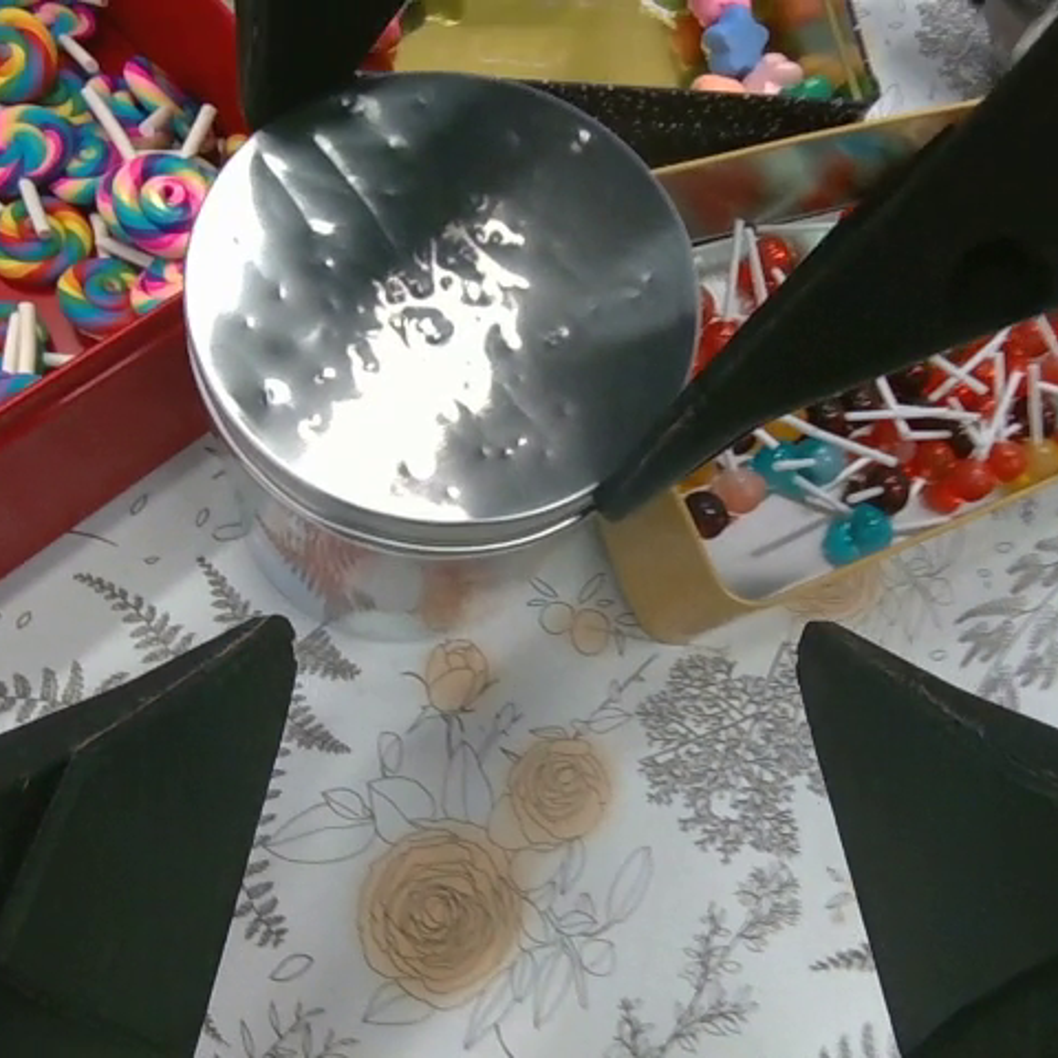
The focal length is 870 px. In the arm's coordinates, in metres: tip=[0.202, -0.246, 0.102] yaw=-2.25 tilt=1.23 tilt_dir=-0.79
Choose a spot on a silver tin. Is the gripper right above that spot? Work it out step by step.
Silver tin: pixel (439, 307)
Where the gripper would land: (462, 706)
Offset right in the picture ≈ -0.023 m
Offset up in the picture ≈ 0.048 m
Picture right, in the arm's axes = (cos(yaw), sin(yaw)) = (cos(-2.25), sin(-2.25)) = (-0.628, -0.778)
Picture up, in the arm's axes = (-sin(yaw), cos(yaw)) = (0.778, -0.628)
Move = offset right × picture right + offset up × picture up = -0.023 × (-0.628, -0.778) + 0.048 × (0.778, -0.628) = (0.052, -0.012) m
Goal = tip + move = (0.202, -0.246) + (0.052, -0.012) = (0.254, -0.258) m
Length of the move = √(0.052² + (-0.012)²) = 0.053 m
Lined up (within 0.02 m)? 0.053 ≥ 0.02, so no
